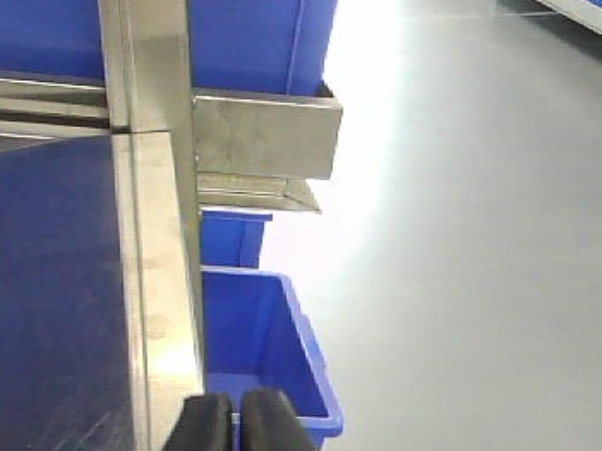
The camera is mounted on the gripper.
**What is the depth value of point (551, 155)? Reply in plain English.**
The z-distance from the camera to point (551, 155) is 269.7 centimetres.

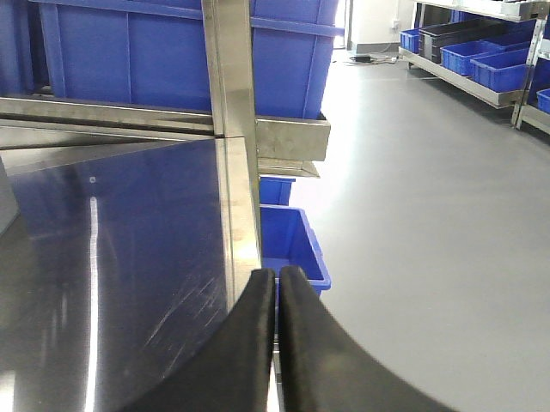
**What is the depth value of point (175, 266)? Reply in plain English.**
The z-distance from the camera to point (175, 266) is 38.1 centimetres.

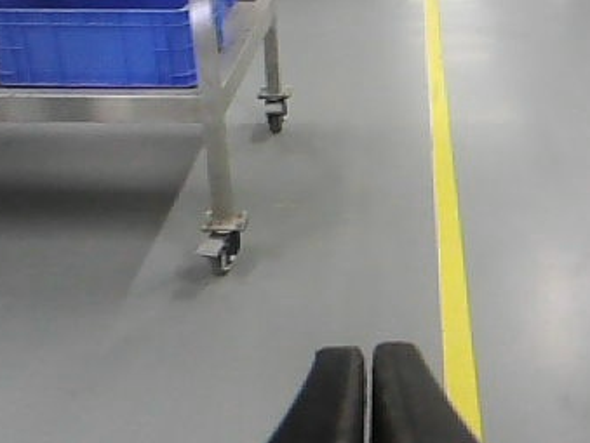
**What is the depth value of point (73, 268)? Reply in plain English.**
The z-distance from the camera to point (73, 268) is 193.7 centimetres.

